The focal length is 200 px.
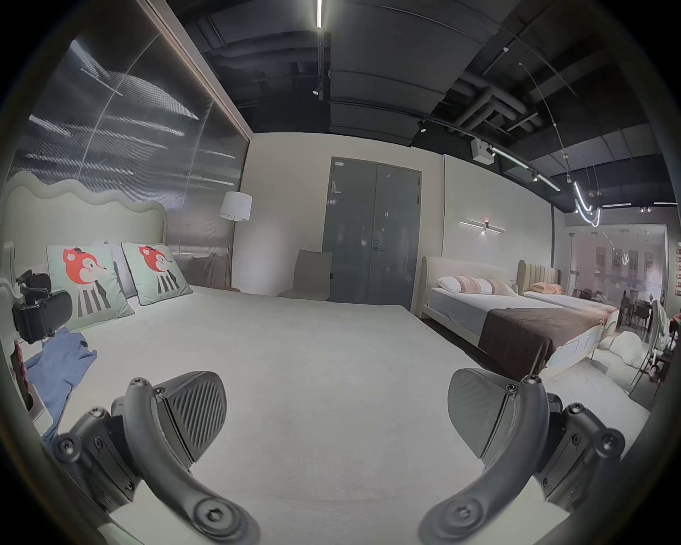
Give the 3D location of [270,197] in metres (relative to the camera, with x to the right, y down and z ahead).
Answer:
(-1.027, -1.125, 2.731)

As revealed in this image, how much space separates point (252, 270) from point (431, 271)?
2.615 metres

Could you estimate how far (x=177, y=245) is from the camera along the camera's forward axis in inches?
60.33

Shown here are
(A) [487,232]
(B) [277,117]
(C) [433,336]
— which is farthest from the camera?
(A) [487,232]

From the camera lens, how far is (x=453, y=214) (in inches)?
114.47

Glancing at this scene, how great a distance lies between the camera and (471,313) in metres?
1.713

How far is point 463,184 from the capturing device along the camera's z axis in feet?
9.450

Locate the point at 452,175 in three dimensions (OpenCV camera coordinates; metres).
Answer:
(1.920, -1.686, 2.856)

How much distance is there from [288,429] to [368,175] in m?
3.129

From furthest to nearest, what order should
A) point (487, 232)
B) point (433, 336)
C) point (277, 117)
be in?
point (487, 232), point (277, 117), point (433, 336)

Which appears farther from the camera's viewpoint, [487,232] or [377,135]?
[487,232]

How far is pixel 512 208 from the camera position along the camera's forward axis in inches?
117.05

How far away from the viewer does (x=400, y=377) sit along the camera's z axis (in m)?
0.495

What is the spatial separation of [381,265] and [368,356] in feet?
7.926

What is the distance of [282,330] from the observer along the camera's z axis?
763 millimetres

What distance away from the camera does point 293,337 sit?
2.319 feet

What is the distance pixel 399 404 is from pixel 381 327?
53.7 cm

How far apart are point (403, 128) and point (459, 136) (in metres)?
1.528

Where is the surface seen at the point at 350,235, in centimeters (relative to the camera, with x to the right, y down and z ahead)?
(14.1, -55.4, 287.5)

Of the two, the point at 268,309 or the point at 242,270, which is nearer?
the point at 268,309

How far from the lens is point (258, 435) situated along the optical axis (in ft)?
0.845

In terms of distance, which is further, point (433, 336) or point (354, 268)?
point (354, 268)

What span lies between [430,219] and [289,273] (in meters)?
2.309
